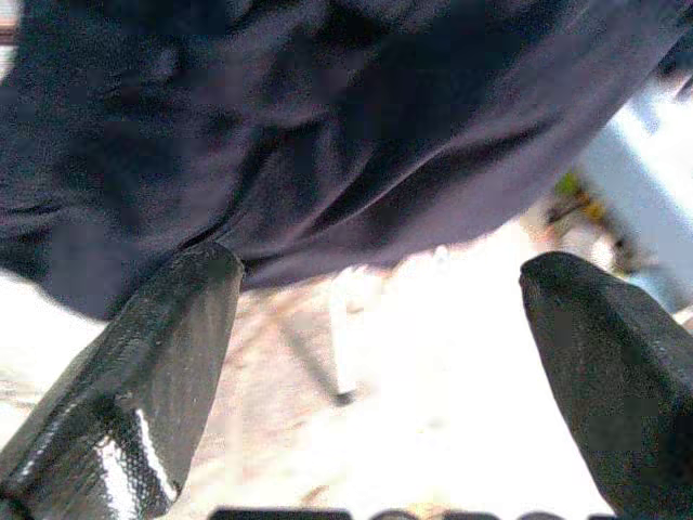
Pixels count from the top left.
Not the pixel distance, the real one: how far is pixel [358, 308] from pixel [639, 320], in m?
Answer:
1.004 m
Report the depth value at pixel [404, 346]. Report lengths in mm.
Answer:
1094 mm
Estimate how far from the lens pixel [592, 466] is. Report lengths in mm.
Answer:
75 mm
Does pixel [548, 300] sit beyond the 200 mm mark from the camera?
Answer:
nope
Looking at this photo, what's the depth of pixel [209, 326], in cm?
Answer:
8.0 cm
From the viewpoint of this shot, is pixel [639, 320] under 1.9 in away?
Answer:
nope
